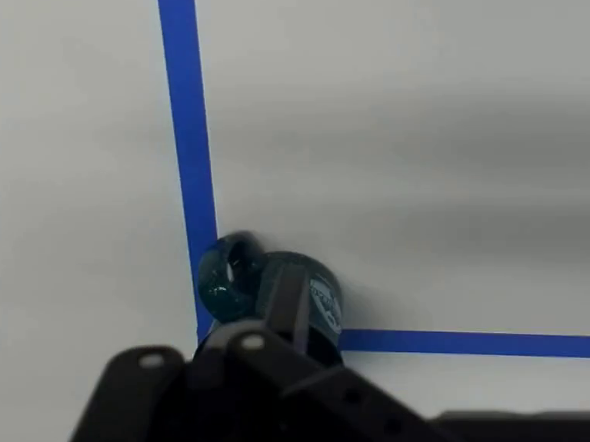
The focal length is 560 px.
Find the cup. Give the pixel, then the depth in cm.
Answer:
(331, 304), 41.6 cm

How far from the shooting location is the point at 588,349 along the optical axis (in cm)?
45.5

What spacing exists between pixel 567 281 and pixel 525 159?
113 mm

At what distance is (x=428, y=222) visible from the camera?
1.390ft

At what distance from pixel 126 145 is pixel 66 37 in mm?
80

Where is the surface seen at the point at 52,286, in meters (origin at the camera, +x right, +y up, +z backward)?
(-0.200, -0.055, -0.492)

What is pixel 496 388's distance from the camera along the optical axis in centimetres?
48.5

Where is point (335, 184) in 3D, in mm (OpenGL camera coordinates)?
(30, 28, -420)

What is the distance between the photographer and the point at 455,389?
0.491 m

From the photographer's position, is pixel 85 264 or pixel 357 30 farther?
pixel 85 264

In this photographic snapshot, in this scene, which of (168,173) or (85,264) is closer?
(168,173)

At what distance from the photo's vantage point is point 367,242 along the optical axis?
43.8 centimetres

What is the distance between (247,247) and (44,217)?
163 millimetres

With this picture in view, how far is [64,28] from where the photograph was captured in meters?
0.391

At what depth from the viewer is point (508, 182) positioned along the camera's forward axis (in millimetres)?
402

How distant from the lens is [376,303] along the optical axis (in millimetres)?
461

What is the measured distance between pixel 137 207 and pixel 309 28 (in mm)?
191

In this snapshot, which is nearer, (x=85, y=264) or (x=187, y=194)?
(x=187, y=194)
